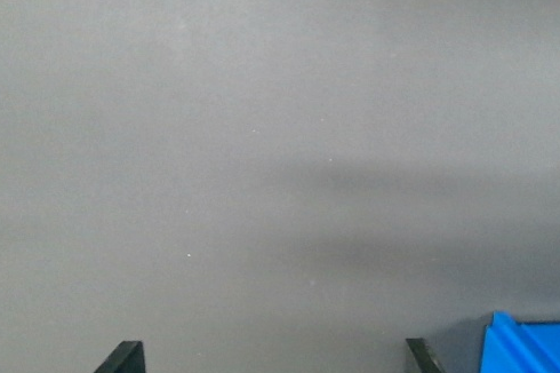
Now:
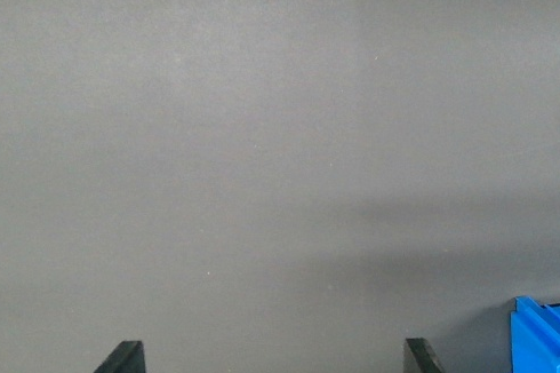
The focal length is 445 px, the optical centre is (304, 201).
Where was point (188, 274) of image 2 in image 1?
[166, 253]
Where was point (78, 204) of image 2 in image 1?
[55, 168]
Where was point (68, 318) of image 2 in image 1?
[32, 286]
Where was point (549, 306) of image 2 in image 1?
[524, 324]
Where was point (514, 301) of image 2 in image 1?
[492, 315]
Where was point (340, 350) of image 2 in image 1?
[313, 345]
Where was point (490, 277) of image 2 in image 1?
[472, 290]
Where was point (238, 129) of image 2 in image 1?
[238, 110]
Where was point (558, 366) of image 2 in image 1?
out of view
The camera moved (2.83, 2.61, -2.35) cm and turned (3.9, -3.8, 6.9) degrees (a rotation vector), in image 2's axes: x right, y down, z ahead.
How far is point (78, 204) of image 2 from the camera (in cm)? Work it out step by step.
Same point in image 1: (55, 168)
Lens distortion: small
With the camera's turn undone = (55, 168) rotated by (-3.9, 3.8, -6.9) degrees = (92, 226)
Disparity in y = 226 - 204 = 22 px
Pixels from centre = 226 - 201 = 25 px
Depth = (focal length · move down - pixels from centre · move ahead) / disparity = (445 · 2.61 - 25 · (-2.35)) / 22 = (1161.45 - (-58.75)) / 22 = 1220.2 / 22 = 55.5 cm
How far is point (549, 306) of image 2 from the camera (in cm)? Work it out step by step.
Same point in image 1: (524, 324)
Lens distortion: small
With the camera's turn undone = (524, 324) rotated by (-3.9, 3.8, -6.9) degrees = (583, 332)
Disparity in x = 583 - 549 = 34 px
Pixels from centre = 583 - 304 = 279 px
Depth = (focal length · move right - pixels from centre · move ahead) / disparity = (445 · 2.83 - 279 · (-2.35)) / 34 = (1259.35 - (-655.65)) / 34 = 1915 / 34 = 56.3 cm
